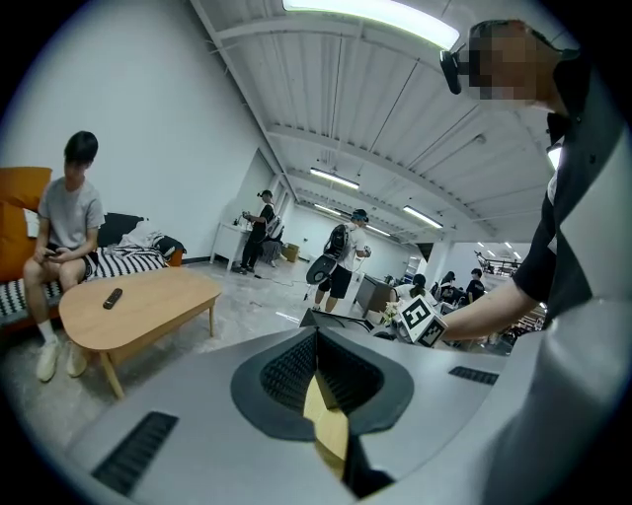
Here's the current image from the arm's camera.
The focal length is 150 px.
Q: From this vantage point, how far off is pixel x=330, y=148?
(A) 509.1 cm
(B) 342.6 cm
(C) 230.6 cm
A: (C)
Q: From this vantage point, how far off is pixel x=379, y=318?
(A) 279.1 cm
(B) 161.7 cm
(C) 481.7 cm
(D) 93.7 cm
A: (A)
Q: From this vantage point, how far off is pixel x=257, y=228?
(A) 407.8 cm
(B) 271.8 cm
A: (B)
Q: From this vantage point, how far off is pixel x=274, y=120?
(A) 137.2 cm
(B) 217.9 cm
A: (B)
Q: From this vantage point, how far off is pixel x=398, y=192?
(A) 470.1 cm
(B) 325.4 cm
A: (B)
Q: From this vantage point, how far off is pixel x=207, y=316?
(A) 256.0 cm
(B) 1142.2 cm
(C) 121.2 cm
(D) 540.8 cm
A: (C)
